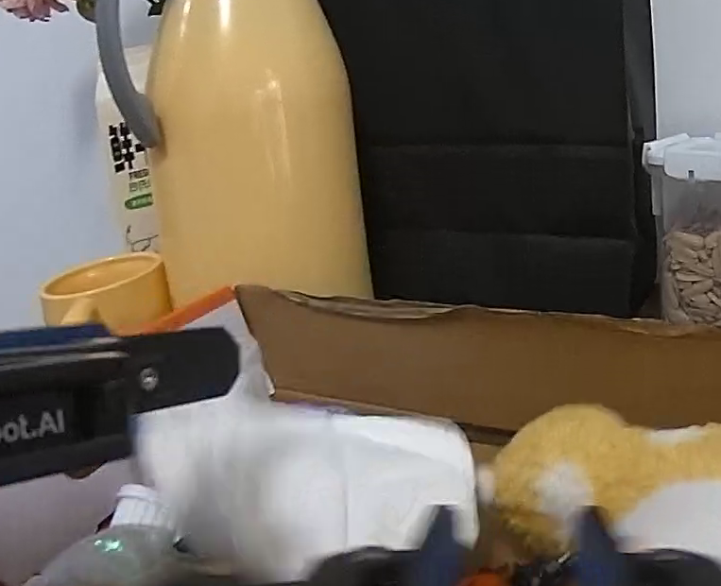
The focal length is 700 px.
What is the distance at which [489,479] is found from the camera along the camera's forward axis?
0.25 metres

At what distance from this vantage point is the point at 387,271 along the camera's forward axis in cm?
53.6

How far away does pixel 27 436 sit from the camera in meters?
0.11

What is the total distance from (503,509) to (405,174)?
1.060 feet

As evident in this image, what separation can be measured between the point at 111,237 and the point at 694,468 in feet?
2.68

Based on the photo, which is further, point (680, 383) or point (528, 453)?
point (680, 383)

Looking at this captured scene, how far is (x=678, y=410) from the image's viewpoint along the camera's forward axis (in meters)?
0.28

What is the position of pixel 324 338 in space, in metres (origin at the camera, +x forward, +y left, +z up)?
(0.377, 0.019, -0.024)

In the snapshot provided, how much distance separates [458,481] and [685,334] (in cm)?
12.3

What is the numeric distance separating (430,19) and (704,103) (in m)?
0.22

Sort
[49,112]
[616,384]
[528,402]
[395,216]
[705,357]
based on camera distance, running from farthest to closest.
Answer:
[49,112], [395,216], [528,402], [616,384], [705,357]

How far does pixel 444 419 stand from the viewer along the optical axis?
1.171 feet

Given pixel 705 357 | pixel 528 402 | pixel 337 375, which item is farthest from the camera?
pixel 337 375

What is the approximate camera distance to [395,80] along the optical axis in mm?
499

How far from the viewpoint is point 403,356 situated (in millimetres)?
354

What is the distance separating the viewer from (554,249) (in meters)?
0.46

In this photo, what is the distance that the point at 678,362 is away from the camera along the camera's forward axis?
27.5cm

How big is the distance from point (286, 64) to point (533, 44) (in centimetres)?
15.9

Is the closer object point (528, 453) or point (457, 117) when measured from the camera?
point (528, 453)

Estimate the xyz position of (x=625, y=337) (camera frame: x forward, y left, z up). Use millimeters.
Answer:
(284, -112, -19)

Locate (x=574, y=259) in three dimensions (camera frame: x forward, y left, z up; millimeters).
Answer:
(455, -142, 23)

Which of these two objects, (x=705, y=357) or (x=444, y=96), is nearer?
(x=705, y=357)

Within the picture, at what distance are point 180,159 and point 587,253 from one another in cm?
26.8
